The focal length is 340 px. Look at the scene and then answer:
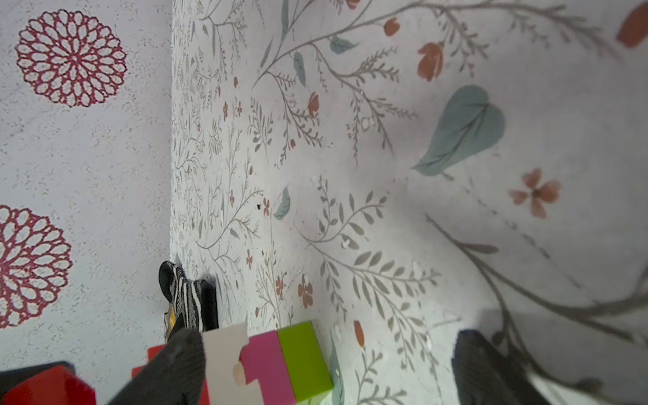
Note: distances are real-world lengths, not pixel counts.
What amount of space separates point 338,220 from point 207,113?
0.29m

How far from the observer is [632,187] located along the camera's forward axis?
0.07 meters

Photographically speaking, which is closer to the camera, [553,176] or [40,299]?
[553,176]

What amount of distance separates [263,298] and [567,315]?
20.1cm

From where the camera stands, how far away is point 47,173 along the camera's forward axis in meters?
0.65

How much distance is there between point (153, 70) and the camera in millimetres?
700

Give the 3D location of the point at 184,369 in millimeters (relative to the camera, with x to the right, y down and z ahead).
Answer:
(-35, 38, 91)

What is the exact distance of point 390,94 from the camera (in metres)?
0.12

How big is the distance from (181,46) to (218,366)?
0.54 metres

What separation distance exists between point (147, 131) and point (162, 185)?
0.11 metres

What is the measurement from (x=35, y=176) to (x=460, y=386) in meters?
0.80

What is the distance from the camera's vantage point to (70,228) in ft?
2.24

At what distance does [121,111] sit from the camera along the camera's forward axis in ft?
2.25

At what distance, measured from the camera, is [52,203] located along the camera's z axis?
2.164 ft

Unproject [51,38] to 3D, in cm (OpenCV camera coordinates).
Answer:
(-51.7, -29.1, 61.3)

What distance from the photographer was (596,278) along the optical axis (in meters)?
0.07

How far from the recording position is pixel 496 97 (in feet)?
0.29

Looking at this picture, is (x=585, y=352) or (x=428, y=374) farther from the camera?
(x=428, y=374)

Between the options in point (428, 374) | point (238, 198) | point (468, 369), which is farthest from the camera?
point (238, 198)

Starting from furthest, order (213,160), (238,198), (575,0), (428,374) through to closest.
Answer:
(213,160) → (238,198) → (428,374) → (575,0)

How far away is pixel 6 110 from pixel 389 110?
77.4cm

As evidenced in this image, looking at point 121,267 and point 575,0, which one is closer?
point 575,0

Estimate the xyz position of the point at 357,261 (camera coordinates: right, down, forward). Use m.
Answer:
(0.014, 0.023, 0.150)
